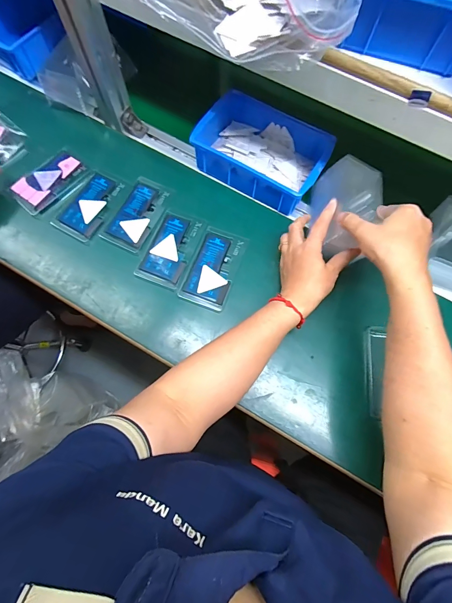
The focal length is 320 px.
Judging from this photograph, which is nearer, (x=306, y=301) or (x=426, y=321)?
(x=426, y=321)

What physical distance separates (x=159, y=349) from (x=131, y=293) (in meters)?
0.095

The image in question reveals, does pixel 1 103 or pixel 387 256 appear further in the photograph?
pixel 1 103

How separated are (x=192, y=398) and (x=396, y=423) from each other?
223 millimetres

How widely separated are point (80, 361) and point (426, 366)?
3.552ft

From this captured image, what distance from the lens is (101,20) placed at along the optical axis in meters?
0.417

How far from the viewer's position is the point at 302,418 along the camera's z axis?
1.406ft

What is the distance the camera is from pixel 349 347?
0.493m

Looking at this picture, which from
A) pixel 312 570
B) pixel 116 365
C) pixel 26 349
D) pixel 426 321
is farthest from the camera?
pixel 116 365

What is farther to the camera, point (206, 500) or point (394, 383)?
point (394, 383)

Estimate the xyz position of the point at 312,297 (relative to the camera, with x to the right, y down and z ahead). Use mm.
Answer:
(112, -5, 410)

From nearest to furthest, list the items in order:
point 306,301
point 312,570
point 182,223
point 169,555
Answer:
point 169,555
point 312,570
point 306,301
point 182,223

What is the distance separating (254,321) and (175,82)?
0.590 m

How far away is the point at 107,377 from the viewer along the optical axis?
1.168 metres

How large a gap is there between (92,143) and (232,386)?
19.49 inches

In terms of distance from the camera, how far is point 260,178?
1.583 feet

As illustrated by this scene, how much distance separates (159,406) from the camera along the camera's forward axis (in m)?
0.359

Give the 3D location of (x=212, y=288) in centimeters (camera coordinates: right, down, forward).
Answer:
(-2.0, -1.9, 47.7)

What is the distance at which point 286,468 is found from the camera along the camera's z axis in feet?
2.115

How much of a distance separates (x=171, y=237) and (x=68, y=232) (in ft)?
0.528

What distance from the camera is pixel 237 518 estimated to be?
24.6cm

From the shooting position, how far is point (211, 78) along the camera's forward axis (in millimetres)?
738

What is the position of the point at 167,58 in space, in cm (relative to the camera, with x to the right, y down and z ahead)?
(-11.8, -48.9, 63.9)
